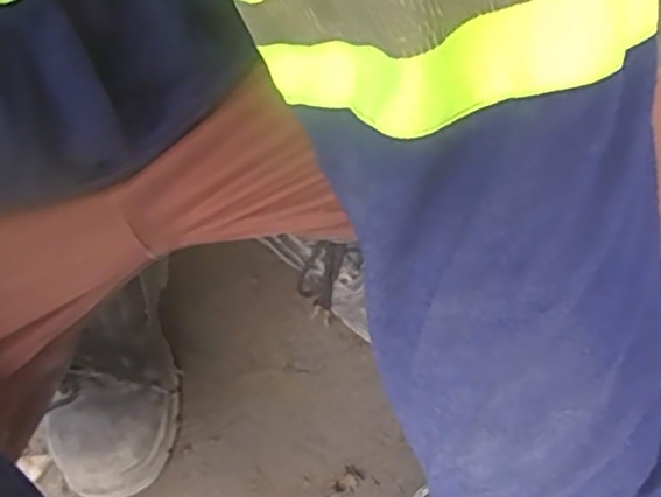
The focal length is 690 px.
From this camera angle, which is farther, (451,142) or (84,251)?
(84,251)

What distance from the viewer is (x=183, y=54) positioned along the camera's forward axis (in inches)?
14.27

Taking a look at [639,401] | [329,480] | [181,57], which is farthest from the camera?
[329,480]

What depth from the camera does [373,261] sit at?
7.20 inches

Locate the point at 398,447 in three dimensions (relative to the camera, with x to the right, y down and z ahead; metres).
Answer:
(0.063, 0.187, 0.631)

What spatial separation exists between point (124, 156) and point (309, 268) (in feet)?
0.94

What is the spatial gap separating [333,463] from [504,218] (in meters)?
0.52

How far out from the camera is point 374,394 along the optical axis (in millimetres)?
662

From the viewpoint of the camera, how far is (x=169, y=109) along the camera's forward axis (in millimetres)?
374

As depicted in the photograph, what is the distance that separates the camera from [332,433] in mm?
648

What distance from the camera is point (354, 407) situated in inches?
25.91

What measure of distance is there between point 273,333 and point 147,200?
33.1 cm

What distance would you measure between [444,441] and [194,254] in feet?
1.90

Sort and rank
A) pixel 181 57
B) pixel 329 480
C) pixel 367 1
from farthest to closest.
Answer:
1. pixel 329 480
2. pixel 181 57
3. pixel 367 1

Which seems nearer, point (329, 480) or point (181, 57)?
point (181, 57)

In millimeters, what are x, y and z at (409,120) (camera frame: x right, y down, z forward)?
(18, -27, 154)

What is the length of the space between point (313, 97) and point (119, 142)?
194mm

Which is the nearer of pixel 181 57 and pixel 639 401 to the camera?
pixel 639 401

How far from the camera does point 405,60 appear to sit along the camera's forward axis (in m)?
0.14

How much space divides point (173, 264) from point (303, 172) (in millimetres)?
370

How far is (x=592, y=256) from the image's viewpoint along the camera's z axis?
15.5 centimetres

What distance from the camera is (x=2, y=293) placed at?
377 mm

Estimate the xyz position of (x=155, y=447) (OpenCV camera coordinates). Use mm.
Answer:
(-153, 181, 641)
